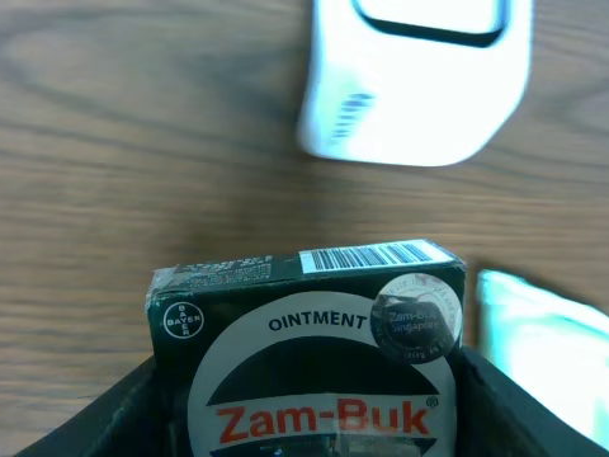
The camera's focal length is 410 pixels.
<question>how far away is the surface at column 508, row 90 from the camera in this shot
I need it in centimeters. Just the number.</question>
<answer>16.7</answer>
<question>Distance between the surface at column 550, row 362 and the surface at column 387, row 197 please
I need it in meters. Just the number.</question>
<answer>0.111</answer>
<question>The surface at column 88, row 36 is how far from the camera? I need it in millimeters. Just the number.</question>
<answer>198</answer>
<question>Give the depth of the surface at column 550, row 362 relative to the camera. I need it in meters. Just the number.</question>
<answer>0.196</answer>
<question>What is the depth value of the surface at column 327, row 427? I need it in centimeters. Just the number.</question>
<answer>7.5</answer>
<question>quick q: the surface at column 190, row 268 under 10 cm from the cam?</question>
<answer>Yep.</answer>
